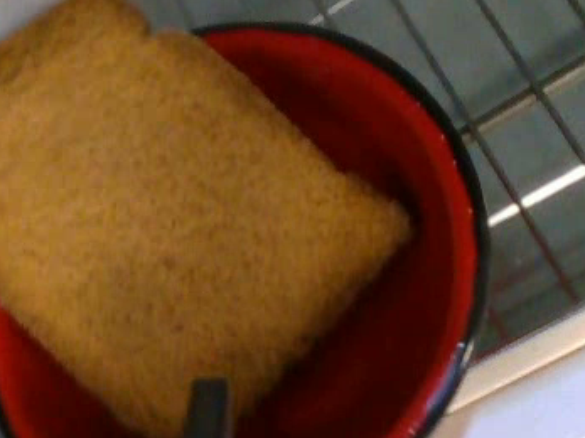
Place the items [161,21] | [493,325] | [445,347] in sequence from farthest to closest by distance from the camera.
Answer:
[161,21]
[493,325]
[445,347]

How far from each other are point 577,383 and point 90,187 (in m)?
0.159

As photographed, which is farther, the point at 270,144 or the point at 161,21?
the point at 161,21

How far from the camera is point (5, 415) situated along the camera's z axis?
0.962ft

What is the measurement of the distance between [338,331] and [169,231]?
0.059 m

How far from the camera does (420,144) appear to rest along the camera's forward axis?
0.905 feet

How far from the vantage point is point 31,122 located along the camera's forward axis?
0.296 meters

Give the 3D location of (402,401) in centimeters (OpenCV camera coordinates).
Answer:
(2.8, 4.7, 26.3)

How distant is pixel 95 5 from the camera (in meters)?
0.294

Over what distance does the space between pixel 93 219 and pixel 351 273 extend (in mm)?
77

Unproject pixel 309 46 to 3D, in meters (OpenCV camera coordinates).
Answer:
(0.005, -0.050, 0.293)

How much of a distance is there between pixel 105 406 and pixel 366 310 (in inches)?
3.28

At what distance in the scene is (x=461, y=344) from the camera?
0.839ft

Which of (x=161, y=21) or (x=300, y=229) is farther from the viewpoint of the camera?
(x=161, y=21)

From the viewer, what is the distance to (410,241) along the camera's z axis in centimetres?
30.2

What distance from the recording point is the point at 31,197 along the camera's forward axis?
11.66 inches

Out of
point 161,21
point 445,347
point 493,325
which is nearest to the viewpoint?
point 445,347

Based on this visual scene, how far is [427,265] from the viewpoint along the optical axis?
0.290 metres

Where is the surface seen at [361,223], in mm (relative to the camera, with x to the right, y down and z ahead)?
(20, 1, 300)

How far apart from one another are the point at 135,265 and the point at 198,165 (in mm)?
34

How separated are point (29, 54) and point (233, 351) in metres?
0.105

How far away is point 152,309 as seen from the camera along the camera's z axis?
0.976ft
